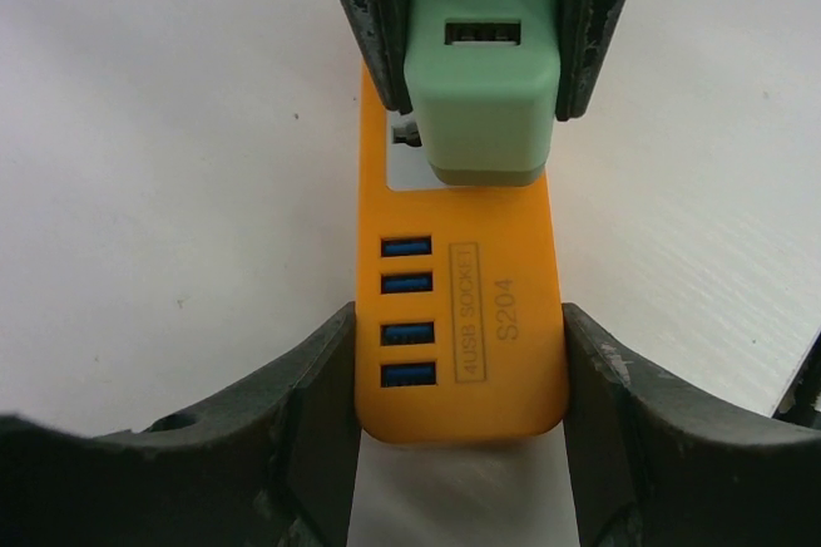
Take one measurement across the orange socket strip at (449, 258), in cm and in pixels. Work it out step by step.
True size ≈ 4.7 cm
Edges: (359, 257), (555, 260)
Size in the image = sqrt((555 - 359)^2 + (260 - 257)^2) = 196 px
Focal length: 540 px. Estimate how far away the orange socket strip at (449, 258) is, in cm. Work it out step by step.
Distance = focal length * true size / size in the image = 540 * 4.7 / 196 = 12.9 cm
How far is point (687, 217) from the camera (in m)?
0.170
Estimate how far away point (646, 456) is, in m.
0.076
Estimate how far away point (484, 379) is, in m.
0.120
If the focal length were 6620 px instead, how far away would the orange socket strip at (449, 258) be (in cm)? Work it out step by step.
Distance = focal length * true size / size in the image = 6620 * 4.7 / 196 = 158.7 cm
